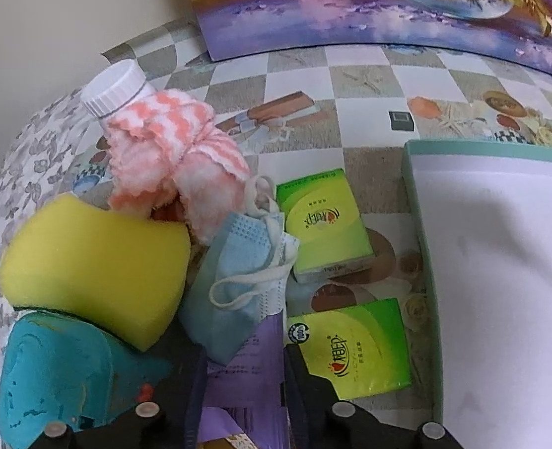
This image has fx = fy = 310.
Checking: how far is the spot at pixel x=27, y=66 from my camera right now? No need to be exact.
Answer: 0.40 metres
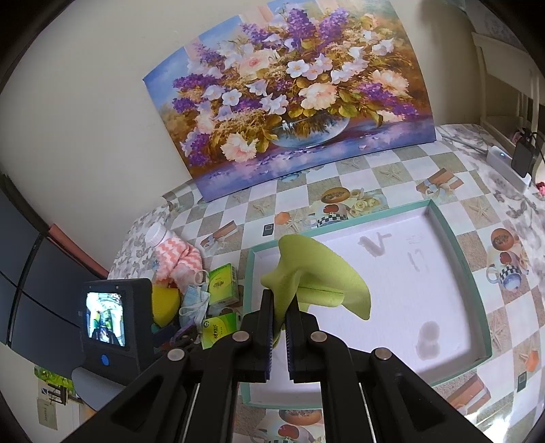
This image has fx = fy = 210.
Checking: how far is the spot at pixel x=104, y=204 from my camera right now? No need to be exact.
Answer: 0.72 metres
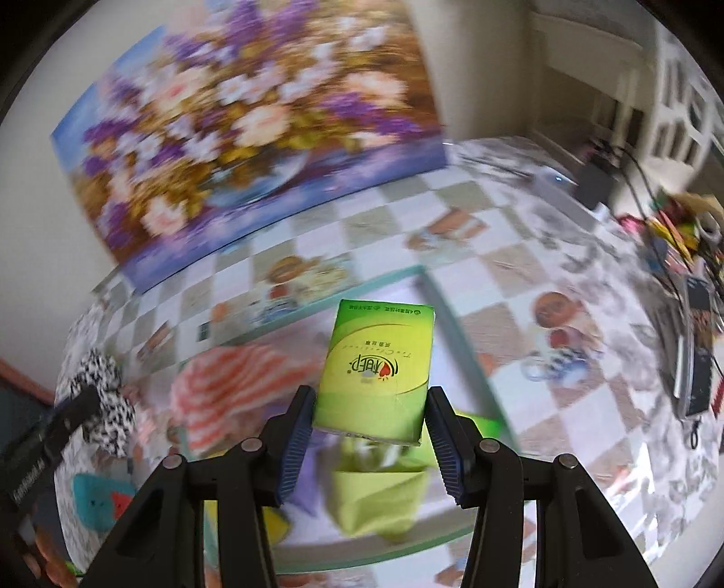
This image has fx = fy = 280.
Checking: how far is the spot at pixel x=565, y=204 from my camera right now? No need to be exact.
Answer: 0.28 metres
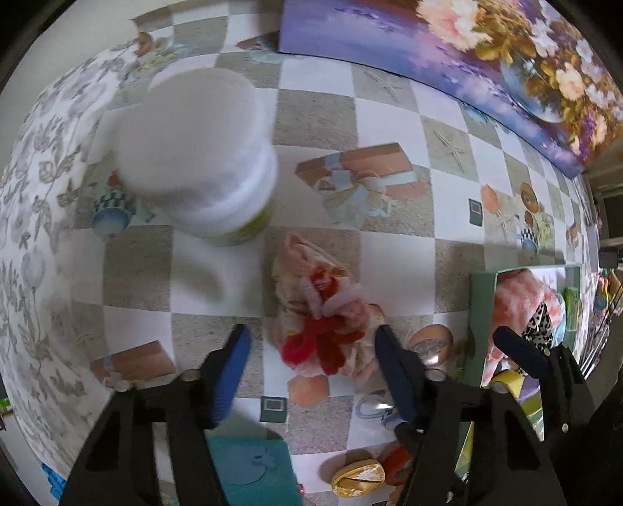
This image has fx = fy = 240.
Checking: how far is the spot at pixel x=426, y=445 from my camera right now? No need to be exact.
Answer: 0.05 metres
